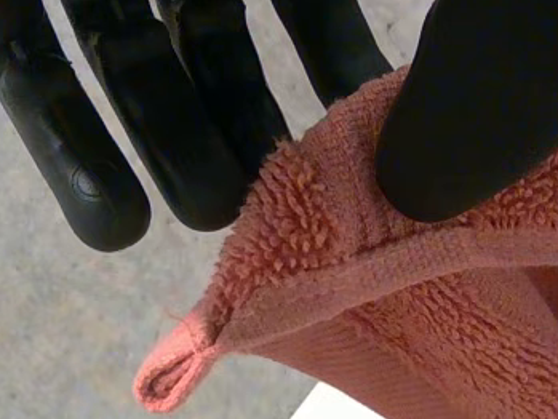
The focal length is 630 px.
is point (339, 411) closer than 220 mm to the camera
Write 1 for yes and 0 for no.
0
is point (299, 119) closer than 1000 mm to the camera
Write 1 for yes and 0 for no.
1
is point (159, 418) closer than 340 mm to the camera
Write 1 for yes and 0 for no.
0
